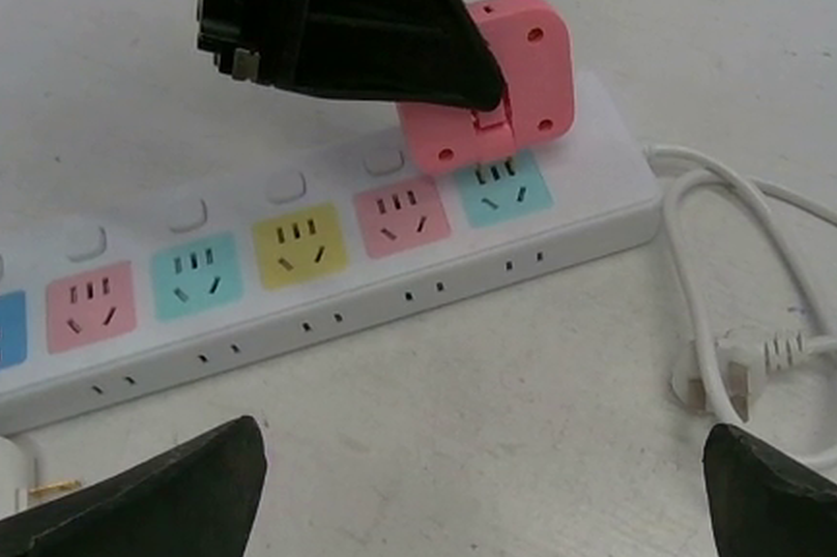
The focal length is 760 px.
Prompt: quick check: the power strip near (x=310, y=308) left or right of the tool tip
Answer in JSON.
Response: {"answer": "left"}

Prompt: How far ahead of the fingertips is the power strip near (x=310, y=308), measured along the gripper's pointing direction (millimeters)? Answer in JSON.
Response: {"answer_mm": 116}

